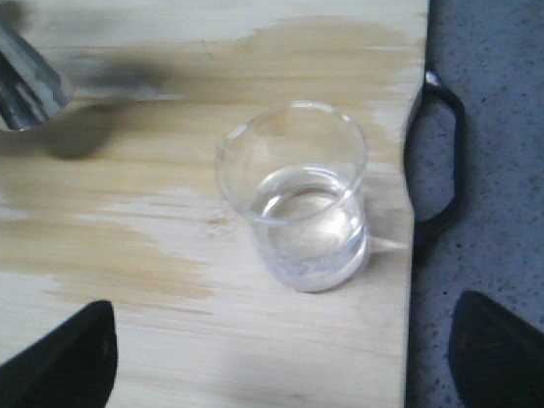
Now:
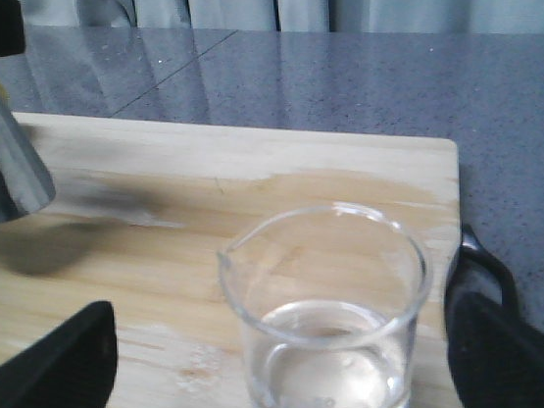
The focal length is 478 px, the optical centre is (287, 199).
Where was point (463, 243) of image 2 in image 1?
[426, 82]
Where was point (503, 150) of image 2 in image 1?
out of view
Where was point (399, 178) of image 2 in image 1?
[372, 20]
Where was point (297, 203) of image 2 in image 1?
[280, 60]
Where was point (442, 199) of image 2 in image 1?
[410, 39]
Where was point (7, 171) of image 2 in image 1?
[25, 80]
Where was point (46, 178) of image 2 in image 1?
[58, 78]
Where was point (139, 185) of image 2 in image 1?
[135, 58]
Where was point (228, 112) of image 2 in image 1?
out of view
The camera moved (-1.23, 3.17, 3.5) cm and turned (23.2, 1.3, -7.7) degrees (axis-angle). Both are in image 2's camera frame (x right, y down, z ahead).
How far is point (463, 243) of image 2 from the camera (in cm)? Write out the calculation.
Same point in image 1: (426, 82)
Lens distortion: small
Corrected for the turn = (426, 82) rotated by (-23.2, -1.3, 7.7) degrees = (414, 297)
Shift in y = 297 - 243 = 54 px
Pixels from centre = 297 - 199 = 98 px
Depth = (focal length * move down - pixels from centre * move ahead) / shift = (478 * 3.17 - 98 * 3.5) / 54 = (1515.26 - 343) / 54 = 1172.26 / 54 = 21.7 cm
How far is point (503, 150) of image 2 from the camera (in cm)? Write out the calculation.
Same point in image 1: out of view, so can't triangulate
Depth by eye: about 31.1 cm
